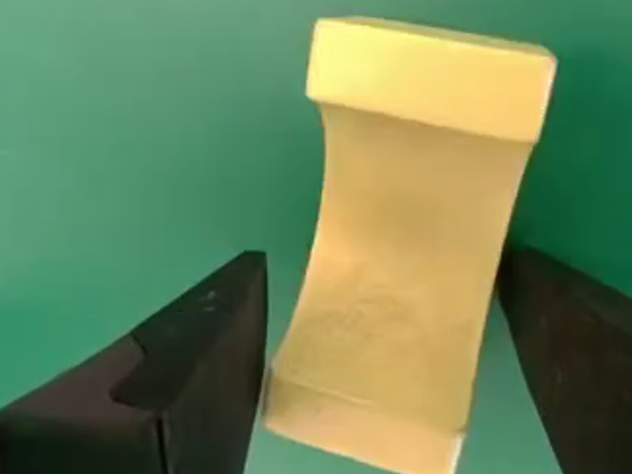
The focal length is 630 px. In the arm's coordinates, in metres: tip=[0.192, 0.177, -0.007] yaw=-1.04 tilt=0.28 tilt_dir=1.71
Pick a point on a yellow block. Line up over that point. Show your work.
Yellow block: pixel (404, 248)
Going straight down, the gripper lands at: (385, 281)
Offset right in the picture ≈ 0.006 m
Offset up in the picture ≈ 0.013 m
Picture right, in the arm's axes = (cos(yaw), sin(yaw)) = (cos(-1.04), sin(-1.04)) = (0.506, -0.862)
Picture up, in the arm's axes = (-sin(yaw), cos(yaw)) = (0.862, 0.506)
Move = offset right · picture right + offset up · picture up = 0.006 · (0.506, -0.862) + 0.013 · (0.862, 0.506) = (0.014, 0.001) m
Target = tip + move = (0.192, 0.177) + (0.014, 0.001) = (0.206, 0.178) m
Length of the move = √(0.014² + 0.001²) = 0.014 m
Lined up to begin with (within 0.02 m)? 0.014 < 0.02, so yes
